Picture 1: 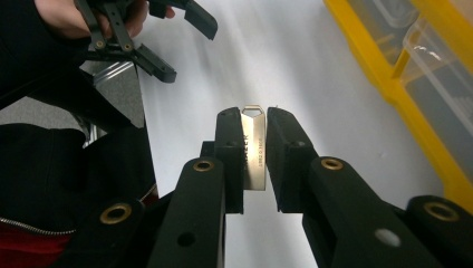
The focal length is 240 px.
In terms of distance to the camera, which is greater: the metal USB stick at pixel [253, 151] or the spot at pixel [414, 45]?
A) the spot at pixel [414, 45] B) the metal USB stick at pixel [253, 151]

A

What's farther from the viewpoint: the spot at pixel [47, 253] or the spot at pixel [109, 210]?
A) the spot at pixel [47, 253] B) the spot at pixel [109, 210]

A

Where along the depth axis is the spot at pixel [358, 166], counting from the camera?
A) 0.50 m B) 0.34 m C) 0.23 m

C

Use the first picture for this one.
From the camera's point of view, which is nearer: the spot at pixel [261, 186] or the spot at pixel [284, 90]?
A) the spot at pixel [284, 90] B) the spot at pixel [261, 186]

B

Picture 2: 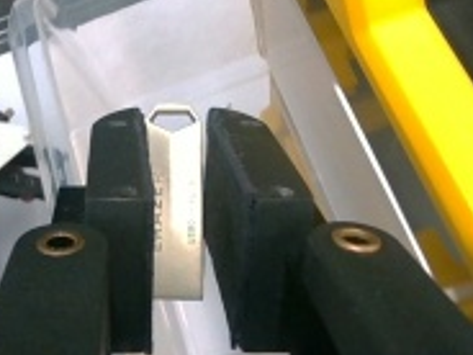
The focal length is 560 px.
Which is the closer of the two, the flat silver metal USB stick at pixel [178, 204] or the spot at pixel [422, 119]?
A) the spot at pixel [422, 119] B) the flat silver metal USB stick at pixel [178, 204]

B

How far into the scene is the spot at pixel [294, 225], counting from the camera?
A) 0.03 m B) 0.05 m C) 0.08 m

C

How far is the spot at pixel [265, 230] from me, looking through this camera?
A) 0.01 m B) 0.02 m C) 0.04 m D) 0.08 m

D

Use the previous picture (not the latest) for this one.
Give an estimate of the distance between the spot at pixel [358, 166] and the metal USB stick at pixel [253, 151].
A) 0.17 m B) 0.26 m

A

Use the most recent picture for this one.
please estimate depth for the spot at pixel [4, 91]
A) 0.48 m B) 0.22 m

A

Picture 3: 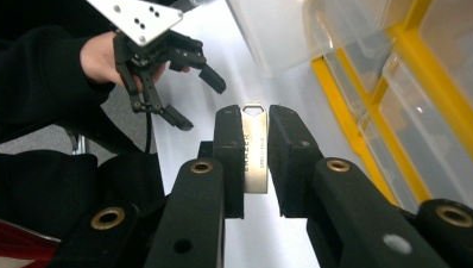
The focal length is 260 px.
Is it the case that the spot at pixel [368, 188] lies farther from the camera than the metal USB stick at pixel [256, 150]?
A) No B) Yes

A

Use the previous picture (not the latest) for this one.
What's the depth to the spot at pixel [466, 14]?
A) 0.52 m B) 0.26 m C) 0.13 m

C

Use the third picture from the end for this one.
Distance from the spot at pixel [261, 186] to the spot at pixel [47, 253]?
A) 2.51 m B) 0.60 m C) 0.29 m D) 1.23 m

C

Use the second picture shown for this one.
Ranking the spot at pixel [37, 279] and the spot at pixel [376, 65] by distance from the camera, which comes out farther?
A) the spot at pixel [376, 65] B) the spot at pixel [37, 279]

A

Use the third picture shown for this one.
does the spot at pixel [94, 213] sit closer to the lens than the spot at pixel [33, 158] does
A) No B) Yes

B

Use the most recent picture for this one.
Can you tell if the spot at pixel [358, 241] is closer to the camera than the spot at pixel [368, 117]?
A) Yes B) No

A

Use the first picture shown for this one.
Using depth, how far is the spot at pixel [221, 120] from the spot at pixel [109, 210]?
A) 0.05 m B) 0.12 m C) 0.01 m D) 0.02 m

A

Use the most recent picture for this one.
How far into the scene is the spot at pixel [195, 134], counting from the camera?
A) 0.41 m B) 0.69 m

A

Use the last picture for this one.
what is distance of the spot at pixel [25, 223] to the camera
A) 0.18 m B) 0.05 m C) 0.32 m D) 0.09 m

C

